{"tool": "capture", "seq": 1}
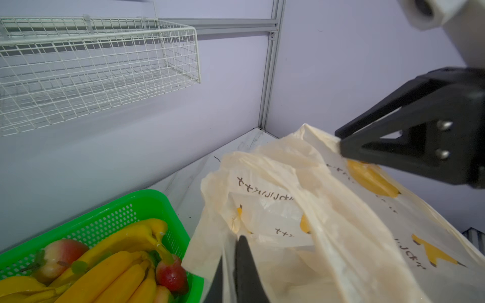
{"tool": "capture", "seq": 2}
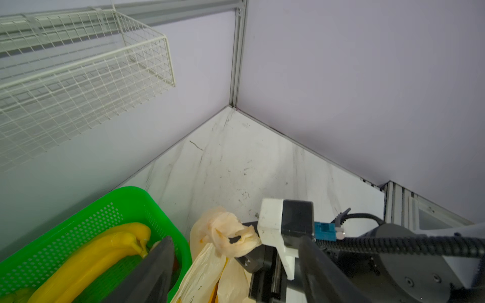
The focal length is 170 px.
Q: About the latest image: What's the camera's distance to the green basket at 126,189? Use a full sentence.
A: The green basket at 126,189 appears at a camera distance of 40.9 cm.
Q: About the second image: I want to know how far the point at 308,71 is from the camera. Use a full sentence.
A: The distance from the camera to the point at 308,71 is 60.1 cm.
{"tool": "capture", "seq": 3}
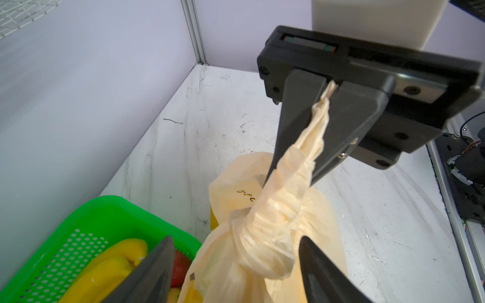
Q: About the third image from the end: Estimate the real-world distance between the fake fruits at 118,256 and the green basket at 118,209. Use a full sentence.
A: The distance separating the fake fruits at 118,256 and the green basket at 118,209 is roughly 13.2 cm.
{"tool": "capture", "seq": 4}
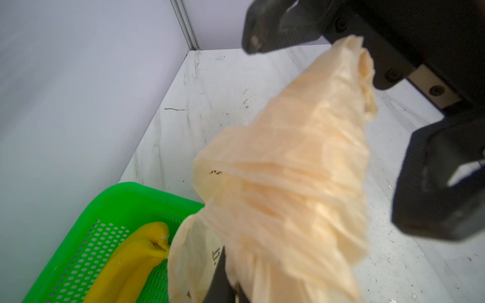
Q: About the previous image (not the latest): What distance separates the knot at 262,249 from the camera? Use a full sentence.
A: The picture puts the knot at 262,249 at a depth of 7.2 cm.
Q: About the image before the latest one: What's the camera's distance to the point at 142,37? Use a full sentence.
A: The distance between the lens and the point at 142,37 is 44.4 cm.
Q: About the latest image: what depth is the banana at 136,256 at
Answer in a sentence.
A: The camera's distance to the banana at 136,256 comes out to 24.7 cm.
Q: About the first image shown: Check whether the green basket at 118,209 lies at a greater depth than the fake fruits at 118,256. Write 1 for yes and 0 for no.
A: 1
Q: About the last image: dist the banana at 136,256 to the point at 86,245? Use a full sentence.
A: The distance separating the banana at 136,256 and the point at 86,245 is roughly 9.4 cm.
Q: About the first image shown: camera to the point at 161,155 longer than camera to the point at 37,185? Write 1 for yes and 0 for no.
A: 1
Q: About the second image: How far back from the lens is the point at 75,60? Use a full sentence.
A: The camera sees the point at 75,60 at a depth of 31.6 cm.
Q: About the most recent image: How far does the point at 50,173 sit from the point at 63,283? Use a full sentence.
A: The point at 63,283 and the point at 50,173 are 17.5 cm apart.
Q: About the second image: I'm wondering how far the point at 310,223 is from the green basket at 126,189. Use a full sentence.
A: The segment joining the green basket at 126,189 and the point at 310,223 has a length of 42.8 cm.
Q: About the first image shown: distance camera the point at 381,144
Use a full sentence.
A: The distance between the lens and the point at 381,144 is 14.8 cm.
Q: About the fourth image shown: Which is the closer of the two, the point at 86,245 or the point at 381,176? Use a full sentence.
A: The nearer to the camera, of the point at 86,245 and the point at 381,176, is the point at 86,245.
